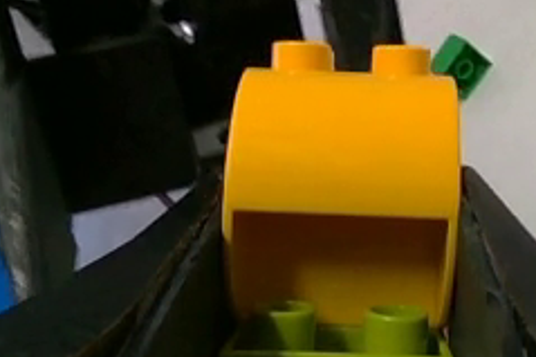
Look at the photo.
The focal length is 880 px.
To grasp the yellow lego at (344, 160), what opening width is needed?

Around 32 millimeters.

